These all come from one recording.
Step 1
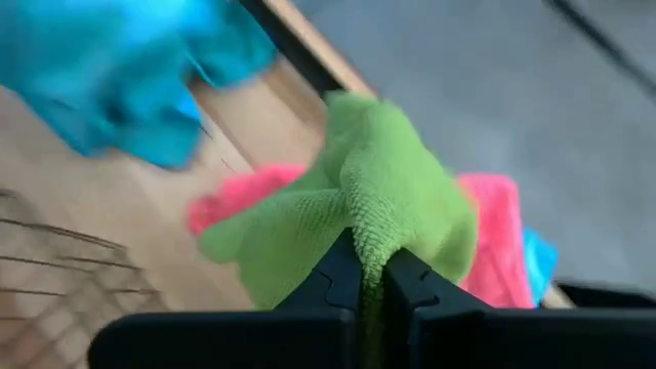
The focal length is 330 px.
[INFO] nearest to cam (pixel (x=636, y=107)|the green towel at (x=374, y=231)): the green towel at (x=374, y=231)
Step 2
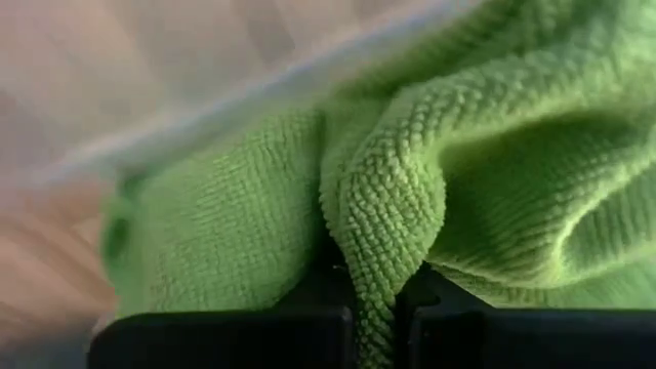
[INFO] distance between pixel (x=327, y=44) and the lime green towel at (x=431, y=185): 8.5cm
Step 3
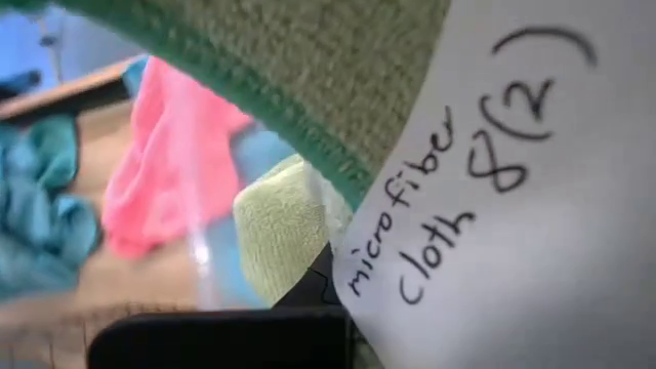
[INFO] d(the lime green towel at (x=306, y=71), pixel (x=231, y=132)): 21.7cm
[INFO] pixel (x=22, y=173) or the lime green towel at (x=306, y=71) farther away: pixel (x=22, y=173)
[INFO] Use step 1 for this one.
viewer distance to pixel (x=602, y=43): 137.1cm
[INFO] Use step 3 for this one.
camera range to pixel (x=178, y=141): 28.6cm
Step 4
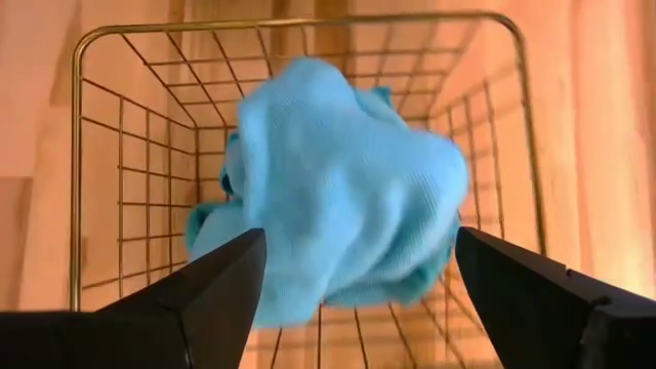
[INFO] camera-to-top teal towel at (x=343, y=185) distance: 16.4cm
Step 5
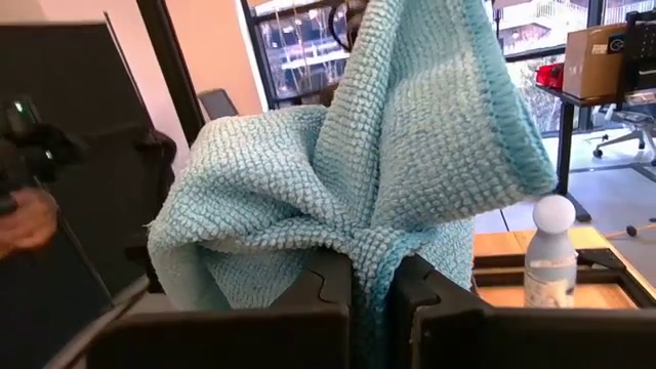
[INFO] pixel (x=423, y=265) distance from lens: 7.6cm
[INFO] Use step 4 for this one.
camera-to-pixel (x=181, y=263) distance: 31.0cm
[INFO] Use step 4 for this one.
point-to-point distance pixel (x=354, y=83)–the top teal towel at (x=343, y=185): 19.7cm
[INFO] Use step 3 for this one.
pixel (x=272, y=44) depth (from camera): 5.8cm
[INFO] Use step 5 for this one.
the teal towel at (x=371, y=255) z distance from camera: 8.2cm
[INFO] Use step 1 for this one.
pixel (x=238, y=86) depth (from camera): 32.7cm
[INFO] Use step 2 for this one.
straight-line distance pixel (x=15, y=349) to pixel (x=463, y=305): 30.4cm
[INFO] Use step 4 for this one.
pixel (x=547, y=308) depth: 6.7cm
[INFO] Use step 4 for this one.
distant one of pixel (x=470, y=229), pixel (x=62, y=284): pixel (x=62, y=284)
